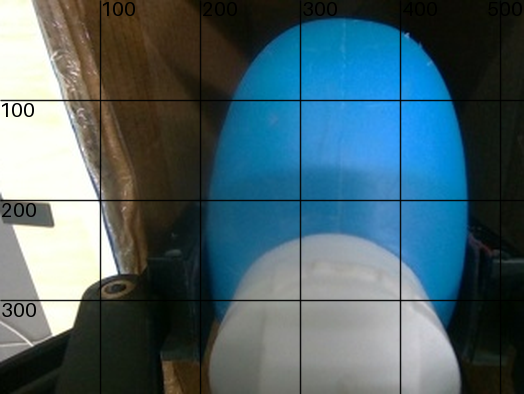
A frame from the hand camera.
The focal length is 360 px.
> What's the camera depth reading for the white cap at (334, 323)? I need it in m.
about 0.054 m
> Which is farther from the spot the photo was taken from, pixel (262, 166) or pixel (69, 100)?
pixel (69, 100)
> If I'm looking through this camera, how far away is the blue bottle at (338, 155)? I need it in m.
about 0.070 m
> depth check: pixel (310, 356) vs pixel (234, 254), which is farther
pixel (234, 254)
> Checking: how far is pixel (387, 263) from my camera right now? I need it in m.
about 0.061 m
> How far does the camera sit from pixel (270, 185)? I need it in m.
about 0.073 m
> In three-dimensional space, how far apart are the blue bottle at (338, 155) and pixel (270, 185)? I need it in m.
about 0.015 m
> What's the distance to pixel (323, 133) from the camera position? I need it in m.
about 0.071 m
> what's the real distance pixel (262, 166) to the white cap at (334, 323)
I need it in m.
about 0.035 m
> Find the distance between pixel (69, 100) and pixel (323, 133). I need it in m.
about 0.068 m
